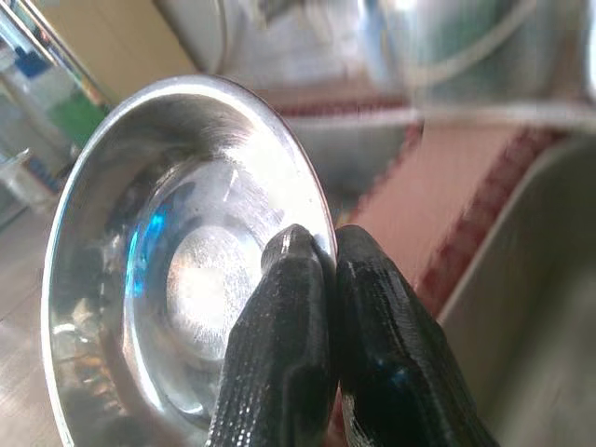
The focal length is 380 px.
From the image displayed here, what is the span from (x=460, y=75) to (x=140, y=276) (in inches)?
8.96

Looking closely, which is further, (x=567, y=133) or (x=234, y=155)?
(x=567, y=133)

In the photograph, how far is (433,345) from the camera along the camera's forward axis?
60 mm

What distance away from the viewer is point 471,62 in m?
0.24

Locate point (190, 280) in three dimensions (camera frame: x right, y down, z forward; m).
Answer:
(-0.046, 0.027, 0.161)

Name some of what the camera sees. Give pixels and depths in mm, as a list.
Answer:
- bowl [177,278]: 166 mm

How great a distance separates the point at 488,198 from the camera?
0.22m

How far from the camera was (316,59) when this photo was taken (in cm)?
48.8

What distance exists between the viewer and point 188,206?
0.530 feet

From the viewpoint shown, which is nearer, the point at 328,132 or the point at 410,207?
the point at 410,207

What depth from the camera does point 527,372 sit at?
26.6 centimetres

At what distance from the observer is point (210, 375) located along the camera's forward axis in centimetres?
14.9

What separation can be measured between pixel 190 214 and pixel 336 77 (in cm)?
36.5

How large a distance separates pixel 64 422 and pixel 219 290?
79 mm

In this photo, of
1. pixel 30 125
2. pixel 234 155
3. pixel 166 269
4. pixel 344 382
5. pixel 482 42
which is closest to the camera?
pixel 344 382

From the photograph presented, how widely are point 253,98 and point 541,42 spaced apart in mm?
214

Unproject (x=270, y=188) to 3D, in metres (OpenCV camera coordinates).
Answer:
(-0.010, -0.010, 0.132)

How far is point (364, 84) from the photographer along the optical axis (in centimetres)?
41.1
